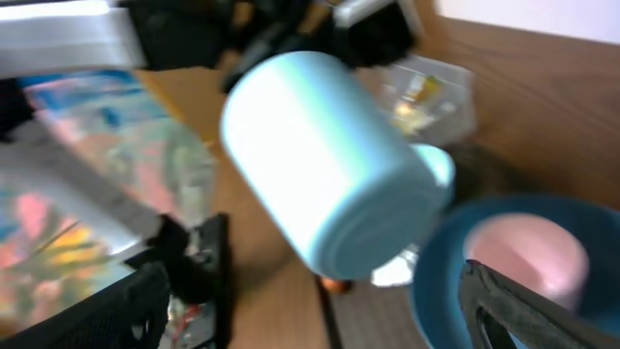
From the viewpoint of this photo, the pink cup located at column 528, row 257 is 9.6 in away.
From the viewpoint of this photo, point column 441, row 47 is 29.5 in away.
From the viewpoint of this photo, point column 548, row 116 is 17.4 in away.
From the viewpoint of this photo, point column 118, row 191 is 16.8 in away.
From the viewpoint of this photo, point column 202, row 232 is 25.1 in away.
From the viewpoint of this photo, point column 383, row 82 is 30.1 in away.
